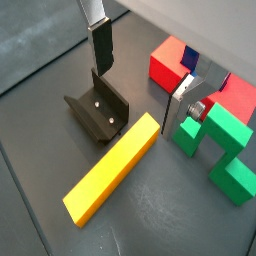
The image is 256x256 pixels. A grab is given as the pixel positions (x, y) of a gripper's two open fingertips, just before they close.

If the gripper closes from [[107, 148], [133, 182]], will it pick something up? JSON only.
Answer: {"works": true}

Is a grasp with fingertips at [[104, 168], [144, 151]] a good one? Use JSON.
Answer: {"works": false, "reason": "too_narrow"}

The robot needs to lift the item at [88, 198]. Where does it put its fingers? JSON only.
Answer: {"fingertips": [[104, 151], [134, 182]]}

